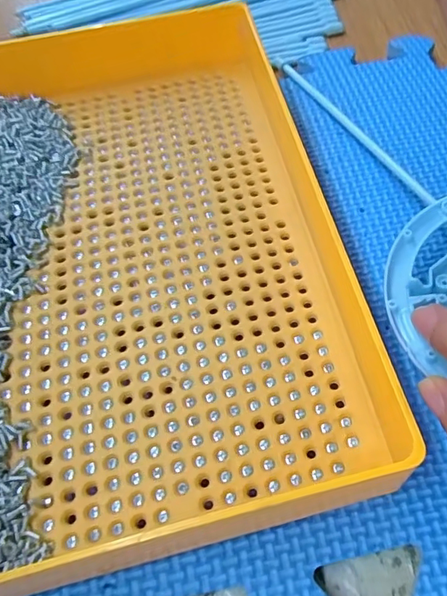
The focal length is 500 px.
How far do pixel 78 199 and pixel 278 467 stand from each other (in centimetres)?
15.2

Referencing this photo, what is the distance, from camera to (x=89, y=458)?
0.552 feet

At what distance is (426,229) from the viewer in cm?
19.2

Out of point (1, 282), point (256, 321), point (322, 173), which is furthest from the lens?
point (322, 173)

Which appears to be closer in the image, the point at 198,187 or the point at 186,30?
the point at 198,187

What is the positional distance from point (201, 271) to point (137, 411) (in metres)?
0.062

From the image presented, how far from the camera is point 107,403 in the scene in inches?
7.04

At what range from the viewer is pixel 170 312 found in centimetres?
19.6

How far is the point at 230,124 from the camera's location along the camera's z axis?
0.257 metres

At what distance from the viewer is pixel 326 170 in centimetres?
24.4

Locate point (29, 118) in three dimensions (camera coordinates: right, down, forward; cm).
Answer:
(-9.1, -8.6, 27.2)

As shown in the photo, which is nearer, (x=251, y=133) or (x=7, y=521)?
(x=7, y=521)

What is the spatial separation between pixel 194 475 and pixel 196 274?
80 millimetres

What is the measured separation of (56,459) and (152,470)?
3.3 centimetres

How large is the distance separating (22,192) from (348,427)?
174mm

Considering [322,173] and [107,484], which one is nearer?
[107,484]

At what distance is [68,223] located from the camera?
0.760ft

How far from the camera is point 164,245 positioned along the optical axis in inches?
8.50

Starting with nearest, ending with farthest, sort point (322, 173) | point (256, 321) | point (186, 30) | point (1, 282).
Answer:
point (256, 321)
point (1, 282)
point (322, 173)
point (186, 30)

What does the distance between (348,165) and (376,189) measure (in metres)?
0.021

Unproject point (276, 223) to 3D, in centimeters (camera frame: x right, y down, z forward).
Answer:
(2.5, -3.1, 21.5)

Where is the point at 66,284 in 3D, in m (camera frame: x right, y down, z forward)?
(-0.060, -0.004, 0.213)

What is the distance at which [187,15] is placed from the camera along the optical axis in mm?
267
